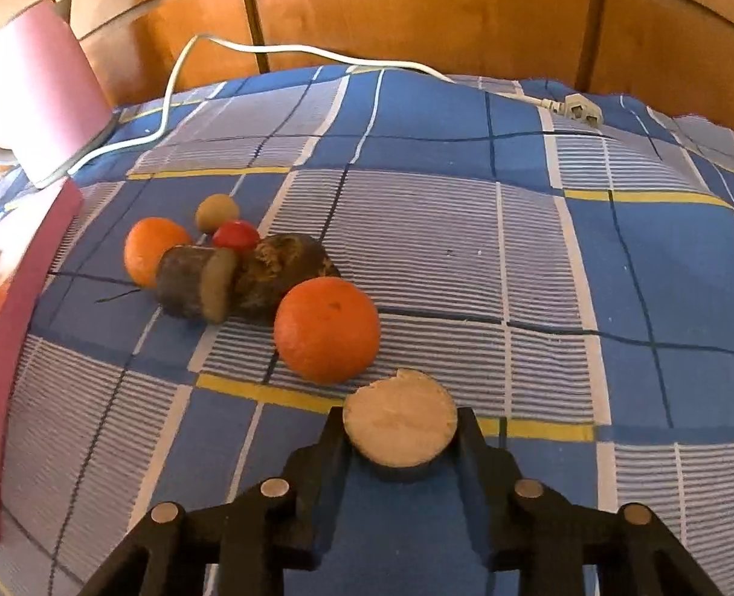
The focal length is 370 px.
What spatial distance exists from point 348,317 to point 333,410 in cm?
3.1

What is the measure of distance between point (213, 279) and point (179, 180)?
0.156 metres

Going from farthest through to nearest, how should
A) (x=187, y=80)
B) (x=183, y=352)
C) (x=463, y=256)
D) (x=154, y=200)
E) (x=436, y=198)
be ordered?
(x=187, y=80) > (x=154, y=200) > (x=436, y=198) > (x=463, y=256) > (x=183, y=352)

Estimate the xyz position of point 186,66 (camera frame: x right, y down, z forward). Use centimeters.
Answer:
(-25.1, -31.6, 39.0)

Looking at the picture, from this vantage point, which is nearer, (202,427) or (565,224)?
(202,427)

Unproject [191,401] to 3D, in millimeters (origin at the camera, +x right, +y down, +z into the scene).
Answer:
(-74, 42, 138)

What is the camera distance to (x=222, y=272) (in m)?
0.146

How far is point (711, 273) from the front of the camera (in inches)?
5.89

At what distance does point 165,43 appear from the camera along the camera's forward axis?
36.1 cm

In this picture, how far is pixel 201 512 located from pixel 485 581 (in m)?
0.086

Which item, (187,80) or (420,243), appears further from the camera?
(187,80)

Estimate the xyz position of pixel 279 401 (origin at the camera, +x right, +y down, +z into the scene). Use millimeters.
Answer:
(-34, 39, 136)

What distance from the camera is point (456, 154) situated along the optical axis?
0.233 metres

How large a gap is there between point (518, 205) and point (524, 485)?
167 mm

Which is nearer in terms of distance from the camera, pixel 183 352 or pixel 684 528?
pixel 684 528

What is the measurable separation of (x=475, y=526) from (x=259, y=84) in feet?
1.400

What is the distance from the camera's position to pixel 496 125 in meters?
0.229

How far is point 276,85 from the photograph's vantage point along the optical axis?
339mm

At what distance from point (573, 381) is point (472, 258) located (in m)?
0.077

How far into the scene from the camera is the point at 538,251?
6.87 inches

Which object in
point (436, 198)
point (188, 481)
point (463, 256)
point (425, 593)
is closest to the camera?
point (425, 593)

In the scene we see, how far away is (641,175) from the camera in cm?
17.9

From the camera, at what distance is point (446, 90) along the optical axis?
25.3 cm
